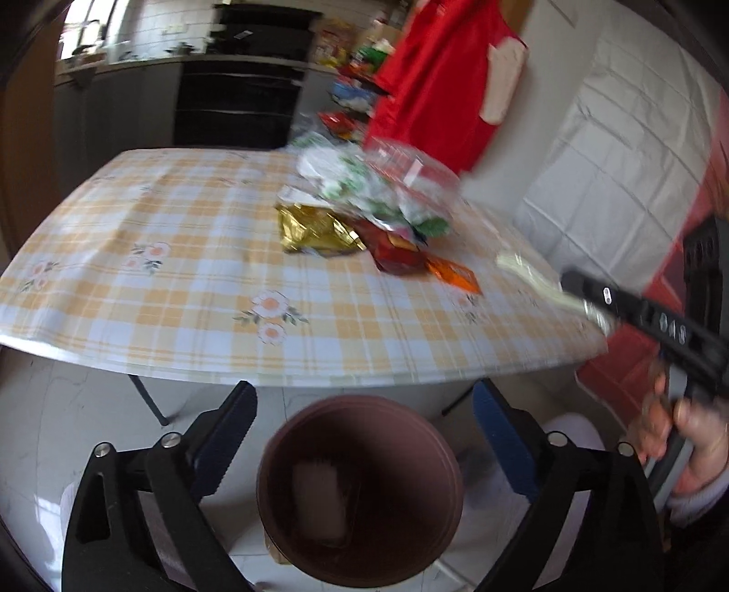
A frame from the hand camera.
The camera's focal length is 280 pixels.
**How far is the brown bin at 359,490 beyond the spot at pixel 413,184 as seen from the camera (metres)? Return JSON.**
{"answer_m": 0.173}

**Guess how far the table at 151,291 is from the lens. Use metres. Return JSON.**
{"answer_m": 0.238}

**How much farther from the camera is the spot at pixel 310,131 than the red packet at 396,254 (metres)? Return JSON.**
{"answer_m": 0.962}

